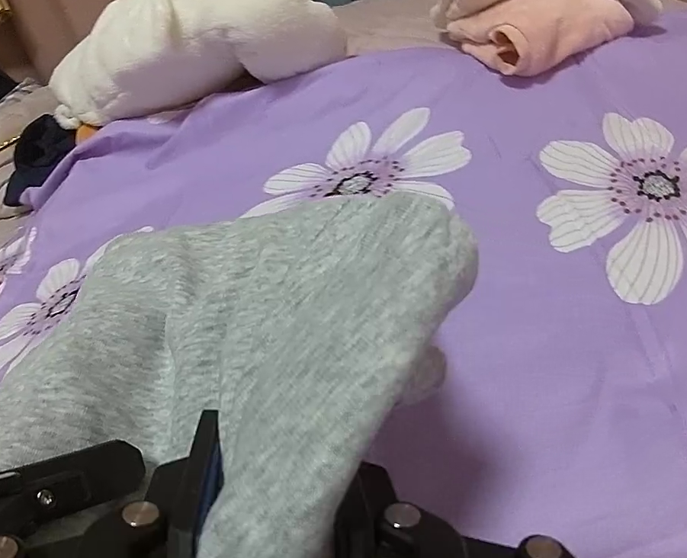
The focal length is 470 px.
Please report the distance between the lens and the point at column 433, row 473.
approximately 8 inches
depth check: the point at column 606, row 325 vs the point at column 197, row 327, which is farther
the point at column 606, row 325
Tell me the distance from the viewpoint to the point at column 545, row 159.
approximately 16 inches
Please report the distance between the lens and the point at column 63, row 33.
approximately 51 inches
